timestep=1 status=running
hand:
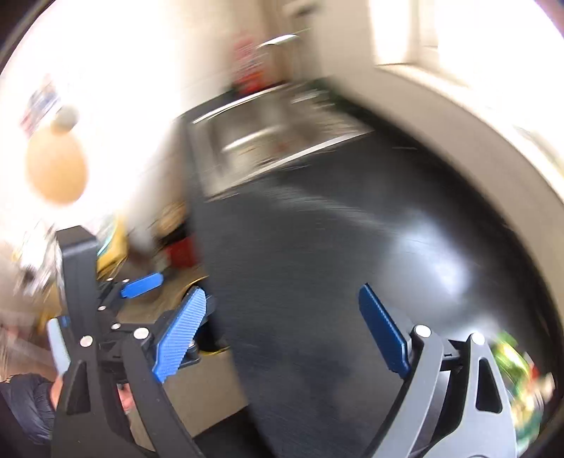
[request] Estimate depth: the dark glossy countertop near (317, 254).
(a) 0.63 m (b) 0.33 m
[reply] (b)
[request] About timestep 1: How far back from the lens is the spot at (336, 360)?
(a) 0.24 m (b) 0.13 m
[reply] (a)
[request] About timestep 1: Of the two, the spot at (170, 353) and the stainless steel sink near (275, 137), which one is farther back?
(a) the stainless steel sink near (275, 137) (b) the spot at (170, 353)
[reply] (a)
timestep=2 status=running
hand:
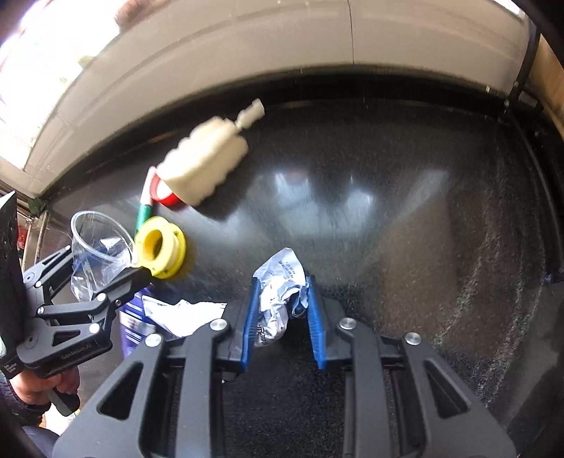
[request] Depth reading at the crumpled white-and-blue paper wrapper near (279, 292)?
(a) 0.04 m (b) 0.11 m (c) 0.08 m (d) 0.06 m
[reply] (b)
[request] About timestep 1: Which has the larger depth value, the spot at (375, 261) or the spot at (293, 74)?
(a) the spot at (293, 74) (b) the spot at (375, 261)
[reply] (a)
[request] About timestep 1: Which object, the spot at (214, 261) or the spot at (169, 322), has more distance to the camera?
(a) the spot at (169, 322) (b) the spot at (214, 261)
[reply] (b)
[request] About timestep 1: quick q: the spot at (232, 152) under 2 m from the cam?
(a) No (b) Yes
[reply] (b)
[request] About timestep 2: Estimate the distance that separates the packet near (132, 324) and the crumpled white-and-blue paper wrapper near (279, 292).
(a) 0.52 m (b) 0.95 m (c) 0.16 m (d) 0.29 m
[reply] (c)
